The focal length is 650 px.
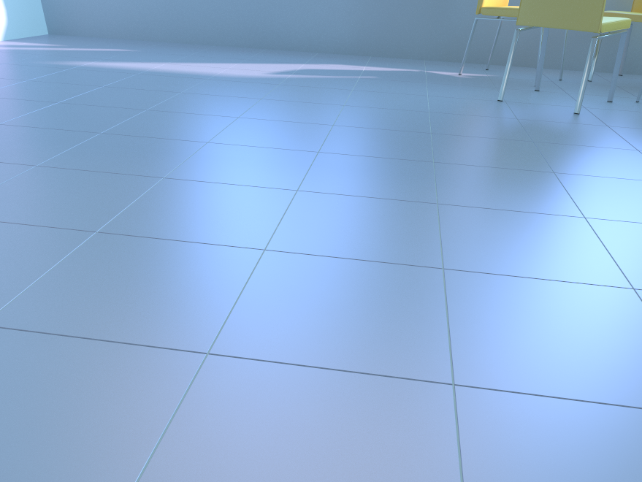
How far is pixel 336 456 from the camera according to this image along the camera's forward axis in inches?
29.6

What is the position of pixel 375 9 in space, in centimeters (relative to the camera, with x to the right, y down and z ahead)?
(35, -149, 420)

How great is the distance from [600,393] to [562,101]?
2.47 meters

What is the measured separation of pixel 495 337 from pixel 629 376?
0.19 metres

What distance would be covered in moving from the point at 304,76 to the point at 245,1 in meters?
1.22

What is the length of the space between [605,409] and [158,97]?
7.33ft

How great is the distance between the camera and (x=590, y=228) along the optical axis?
1.51m

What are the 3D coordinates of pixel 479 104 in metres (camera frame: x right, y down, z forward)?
(0.71, -0.61, 2.91)

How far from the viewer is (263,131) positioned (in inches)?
87.0

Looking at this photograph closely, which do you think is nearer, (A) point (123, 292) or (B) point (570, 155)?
(A) point (123, 292)

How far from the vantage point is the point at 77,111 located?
92.5 inches

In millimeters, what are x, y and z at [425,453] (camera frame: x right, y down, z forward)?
(124, 252, 766)

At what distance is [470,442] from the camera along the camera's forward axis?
0.79m

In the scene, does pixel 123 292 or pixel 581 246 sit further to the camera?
pixel 581 246

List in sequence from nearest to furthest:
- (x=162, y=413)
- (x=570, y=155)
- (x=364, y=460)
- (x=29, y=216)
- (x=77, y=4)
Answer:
(x=364, y=460)
(x=162, y=413)
(x=29, y=216)
(x=570, y=155)
(x=77, y=4)

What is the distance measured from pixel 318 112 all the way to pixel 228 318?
65.4 inches

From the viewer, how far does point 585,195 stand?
174 centimetres

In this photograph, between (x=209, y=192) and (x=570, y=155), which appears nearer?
(x=209, y=192)

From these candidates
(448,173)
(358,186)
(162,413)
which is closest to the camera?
(162,413)

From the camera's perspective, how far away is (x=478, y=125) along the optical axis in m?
2.48

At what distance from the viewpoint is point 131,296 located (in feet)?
3.55

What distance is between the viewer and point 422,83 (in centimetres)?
337

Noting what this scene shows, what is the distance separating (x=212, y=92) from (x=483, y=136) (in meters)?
1.20
